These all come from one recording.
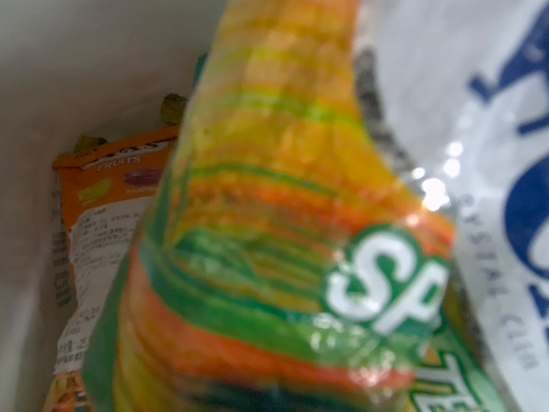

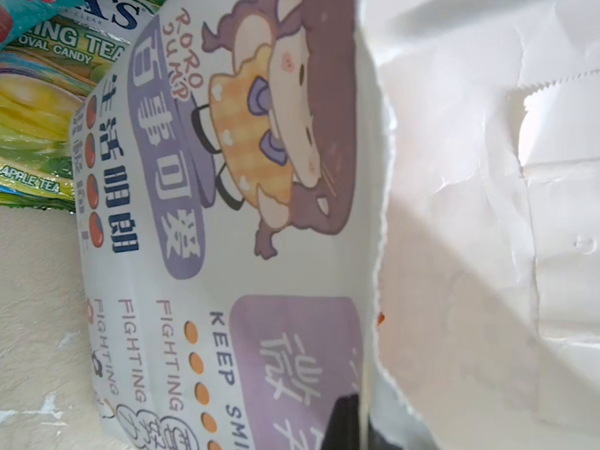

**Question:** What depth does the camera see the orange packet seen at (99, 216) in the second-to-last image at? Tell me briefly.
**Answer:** Estimated at 6.1 inches.

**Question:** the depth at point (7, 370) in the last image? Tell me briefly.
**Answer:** Approximately 10.5 inches.

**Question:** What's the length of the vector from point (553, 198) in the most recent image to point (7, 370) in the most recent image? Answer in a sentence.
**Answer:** I'd say 13.2 inches.

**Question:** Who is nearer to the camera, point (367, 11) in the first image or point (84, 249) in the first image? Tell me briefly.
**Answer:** point (367, 11) in the first image

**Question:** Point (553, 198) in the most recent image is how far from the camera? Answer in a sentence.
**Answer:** I'd say 7.9 inches.

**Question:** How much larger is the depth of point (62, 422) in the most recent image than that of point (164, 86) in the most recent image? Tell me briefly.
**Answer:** Something like 5.3 inches.

